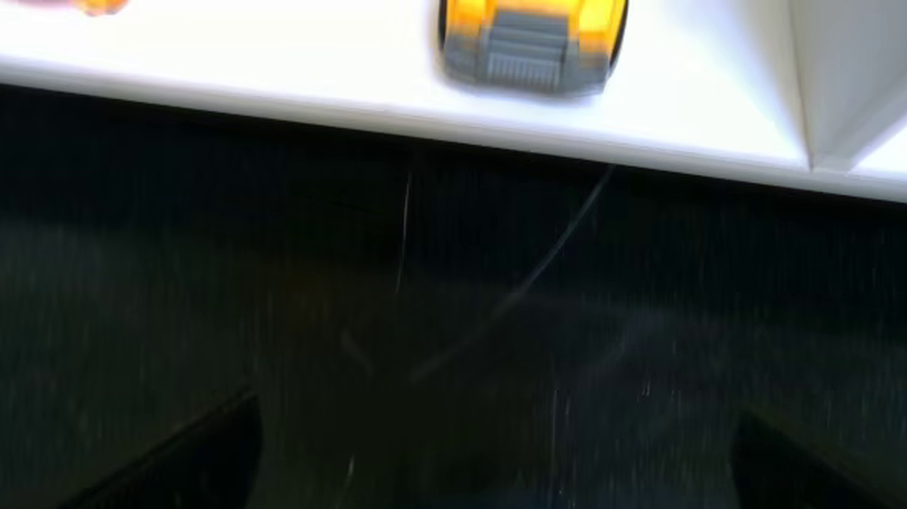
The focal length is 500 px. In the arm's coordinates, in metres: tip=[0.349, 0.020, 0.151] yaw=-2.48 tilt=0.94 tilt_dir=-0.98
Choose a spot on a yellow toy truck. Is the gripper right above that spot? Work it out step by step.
Yellow toy truck: pixel (534, 44)
Where the gripper would land: (459, 494)
Error right in the picture ≈ 0.015 m
Error up in the picture ≈ 0.122 m
Picture right, in the arm's axes = (cos(yaw), sin(yaw)) = (cos(-2.48), sin(-2.48)) = (-0.789, -0.614)
Picture up, in the arm's axes = (-sin(yaw), cos(yaw)) = (0.614, -0.789)
Move = error right · picture right + error up · picture up = 0.015 · (-0.789, -0.614) + 0.122 · (0.614, -0.789) = (0.063, -0.105) m
Target = tip + move = (0.349, 0.020) + (0.063, -0.105) = (0.412, -0.085) m
Length of the move = √(0.063² + (-0.105)²) = 0.122 m
Lined up (within 0.02 m)? 0.122 ≥ 0.02, so no
